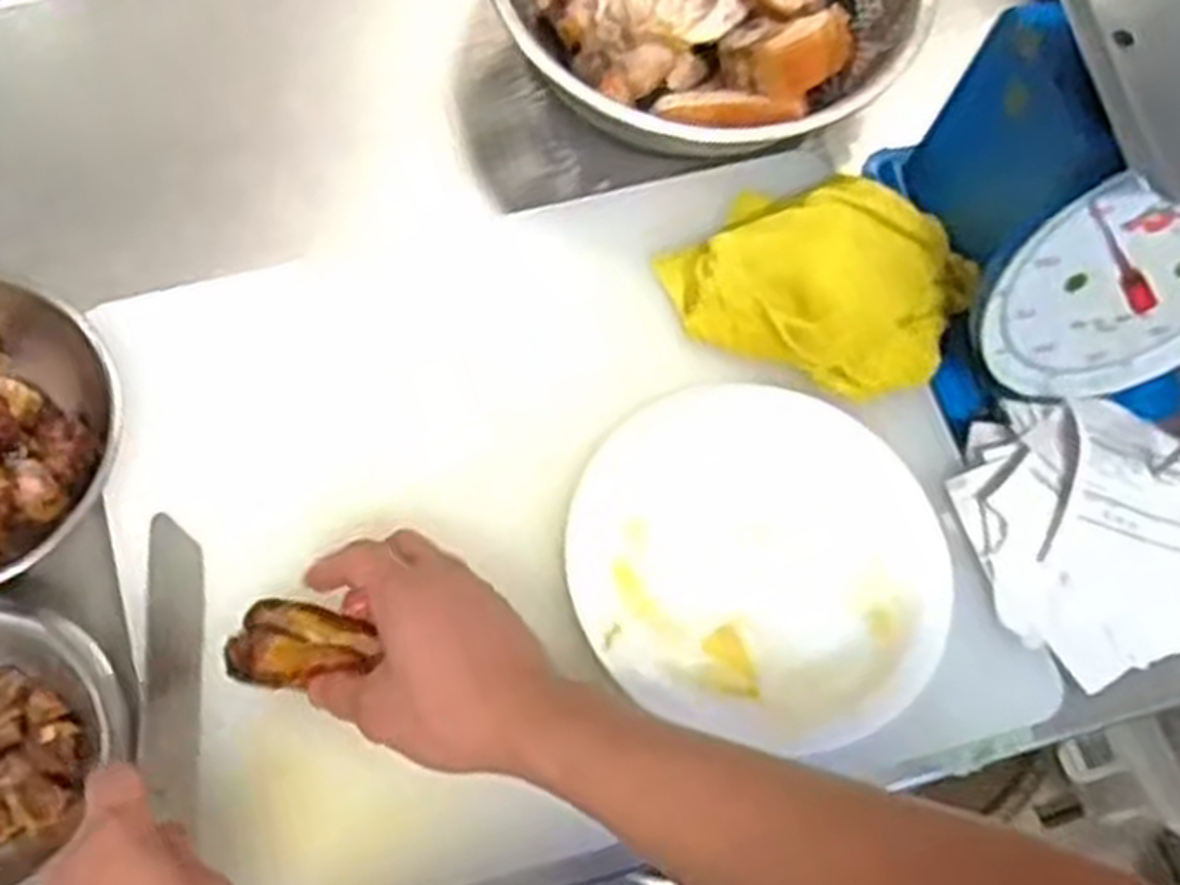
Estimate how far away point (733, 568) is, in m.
0.66
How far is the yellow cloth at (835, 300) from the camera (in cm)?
70.8
